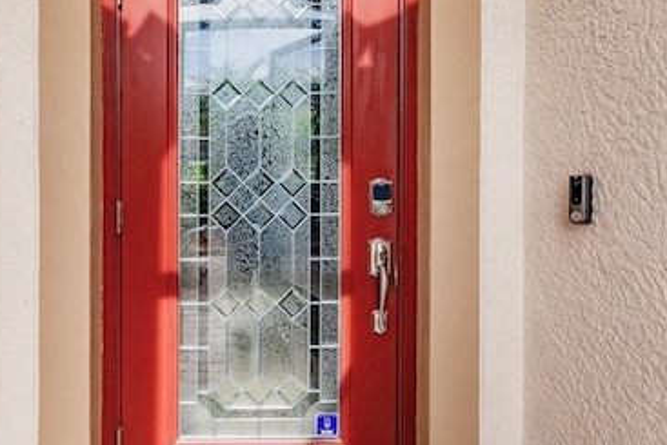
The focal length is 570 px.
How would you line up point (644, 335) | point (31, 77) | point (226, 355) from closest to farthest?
point (644, 335), point (31, 77), point (226, 355)

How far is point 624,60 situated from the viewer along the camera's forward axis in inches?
47.6

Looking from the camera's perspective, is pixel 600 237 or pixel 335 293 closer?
pixel 600 237

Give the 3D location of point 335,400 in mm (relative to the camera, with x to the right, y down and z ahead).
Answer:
(-4, 543, 1801)

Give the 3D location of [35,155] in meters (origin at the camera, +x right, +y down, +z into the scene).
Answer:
(-0.84, -0.19, 1.50)

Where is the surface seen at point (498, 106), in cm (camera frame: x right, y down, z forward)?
(46, -33, 165)

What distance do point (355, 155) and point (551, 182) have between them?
533mm

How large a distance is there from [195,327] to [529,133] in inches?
44.3

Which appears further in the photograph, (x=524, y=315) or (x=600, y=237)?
(x=524, y=315)

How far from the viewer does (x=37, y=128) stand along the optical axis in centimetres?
149

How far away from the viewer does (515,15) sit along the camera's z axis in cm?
164

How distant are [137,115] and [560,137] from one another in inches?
45.7

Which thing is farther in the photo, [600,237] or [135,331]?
[135,331]

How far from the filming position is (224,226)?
170 centimetres

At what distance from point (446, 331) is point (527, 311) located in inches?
9.1

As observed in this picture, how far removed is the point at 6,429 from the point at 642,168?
1.71 metres

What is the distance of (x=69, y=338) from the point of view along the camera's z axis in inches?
61.1

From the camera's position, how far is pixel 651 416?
1166mm

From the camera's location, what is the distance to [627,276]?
1.22m

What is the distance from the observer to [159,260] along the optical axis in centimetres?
168

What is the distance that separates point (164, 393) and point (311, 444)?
48cm

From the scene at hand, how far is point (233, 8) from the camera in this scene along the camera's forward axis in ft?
5.39

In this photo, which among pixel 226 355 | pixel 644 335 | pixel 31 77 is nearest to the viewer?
pixel 644 335
